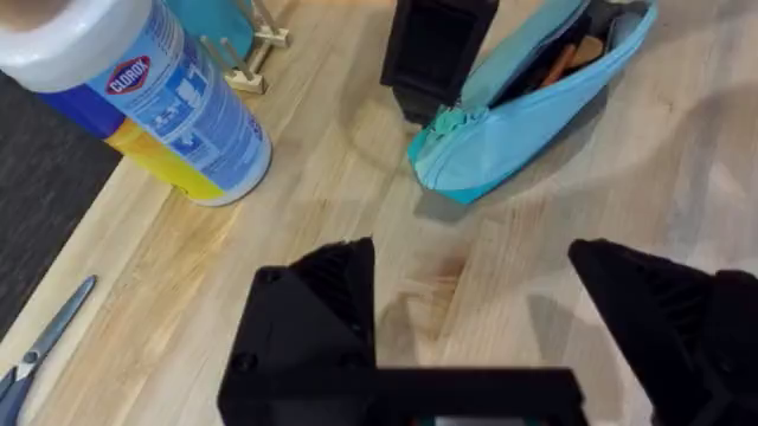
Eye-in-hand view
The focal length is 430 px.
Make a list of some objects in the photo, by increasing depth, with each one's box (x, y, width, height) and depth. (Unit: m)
1. Clorox wipes container: [0, 0, 271, 206]; 0.280 m
2. light blue pencil case: [407, 0, 250, 204]; 0.332 m
3. wooden rack: [200, 0, 90, 93]; 0.472 m

